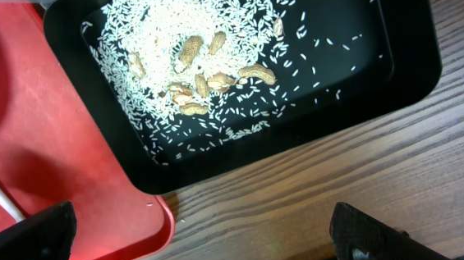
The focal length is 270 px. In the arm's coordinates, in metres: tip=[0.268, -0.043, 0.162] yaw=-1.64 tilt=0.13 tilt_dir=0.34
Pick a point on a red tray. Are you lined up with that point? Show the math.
Red tray: at (39, 147)
Going straight down, the gripper lands at: (213, 100)
Offset right in the image: about -0.188 m
Offset up in the image: about -0.057 m
Image right, in the arm's axes = (cos(yaw), sin(yaw)) = (cos(-1.64), sin(-1.64)) = (-0.069, -0.998)
Image up, in the arm's axes = (-sin(yaw), cos(yaw)) = (0.998, -0.069)
Move = offset right * image right + offset up * image up = -0.188 * (-0.069, -0.998) + (-0.057) * (0.998, -0.069) = (-0.044, 0.192) m
Target = tip + move = (0.268, -0.043) + (-0.044, 0.192) = (0.224, 0.149) m
Distance to move = sqrt((-0.044)^2 + 0.192^2) = 0.197 m
Lined up (within 0.02 m)? 0.197 >= 0.02, so no
